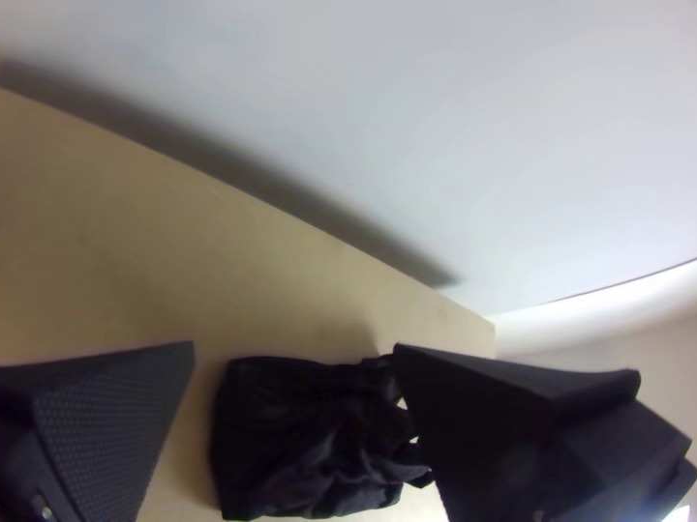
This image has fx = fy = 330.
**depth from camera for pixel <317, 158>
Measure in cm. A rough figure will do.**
51 centimetres

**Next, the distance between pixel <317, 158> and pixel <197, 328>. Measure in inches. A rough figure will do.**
13 inches

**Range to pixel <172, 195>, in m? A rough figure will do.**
0.34 metres

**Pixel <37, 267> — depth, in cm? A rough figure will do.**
21 centimetres

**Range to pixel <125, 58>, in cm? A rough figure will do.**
31 centimetres

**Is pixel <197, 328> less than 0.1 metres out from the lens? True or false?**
false

